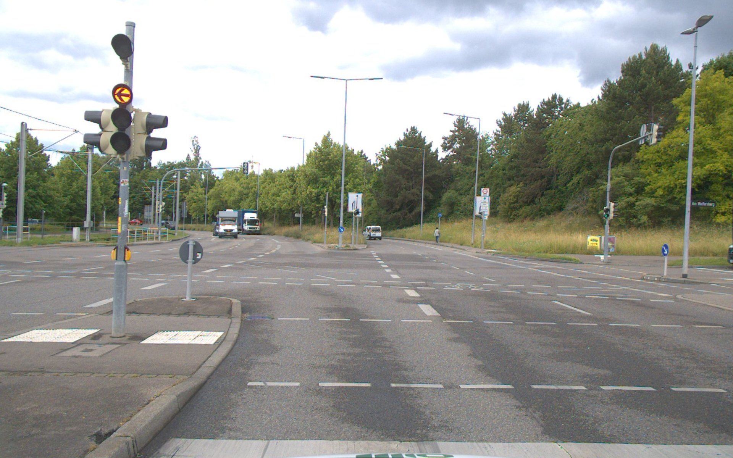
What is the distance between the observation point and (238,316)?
32.8 ft

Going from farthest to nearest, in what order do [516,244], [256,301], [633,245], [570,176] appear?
[570,176] → [516,244] → [633,245] → [256,301]

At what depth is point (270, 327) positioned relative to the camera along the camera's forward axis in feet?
30.0

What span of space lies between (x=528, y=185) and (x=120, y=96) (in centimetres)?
6812

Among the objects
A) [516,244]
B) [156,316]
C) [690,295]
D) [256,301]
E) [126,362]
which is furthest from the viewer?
[516,244]

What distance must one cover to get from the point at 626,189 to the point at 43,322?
4714cm

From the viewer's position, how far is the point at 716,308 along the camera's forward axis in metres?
12.7

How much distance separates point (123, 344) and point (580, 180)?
58771 mm

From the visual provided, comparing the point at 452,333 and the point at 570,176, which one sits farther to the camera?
the point at 570,176

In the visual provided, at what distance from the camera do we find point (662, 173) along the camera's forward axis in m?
48.9

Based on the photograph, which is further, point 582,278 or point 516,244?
point 516,244

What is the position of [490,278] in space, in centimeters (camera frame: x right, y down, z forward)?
(378, 162, 1972)

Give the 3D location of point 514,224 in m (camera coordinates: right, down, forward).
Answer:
(15.05, -0.06, 65.39)

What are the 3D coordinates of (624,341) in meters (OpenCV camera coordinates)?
(3.52, 1.54, 8.61)

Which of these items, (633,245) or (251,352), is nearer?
(251,352)

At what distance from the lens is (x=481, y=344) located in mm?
8157

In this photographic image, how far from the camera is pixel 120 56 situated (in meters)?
7.48

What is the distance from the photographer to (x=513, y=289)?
1567 cm

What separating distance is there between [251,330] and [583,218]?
56020mm

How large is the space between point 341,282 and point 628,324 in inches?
331

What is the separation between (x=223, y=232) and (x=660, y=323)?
2373 inches

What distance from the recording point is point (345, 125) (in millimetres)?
42754

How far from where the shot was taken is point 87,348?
740cm
